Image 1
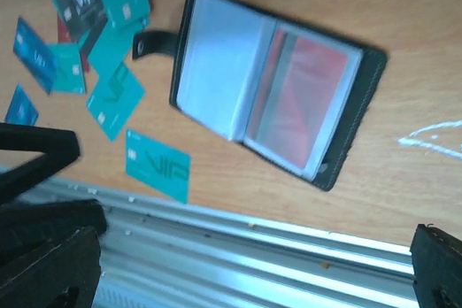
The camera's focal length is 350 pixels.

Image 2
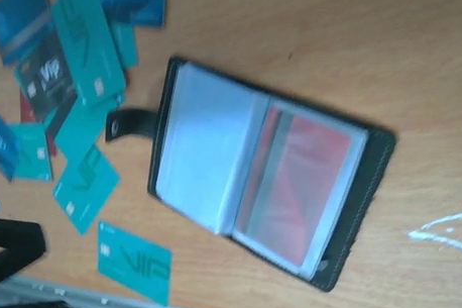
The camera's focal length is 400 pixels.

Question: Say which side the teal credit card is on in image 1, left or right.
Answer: left

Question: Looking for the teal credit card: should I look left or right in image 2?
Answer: left

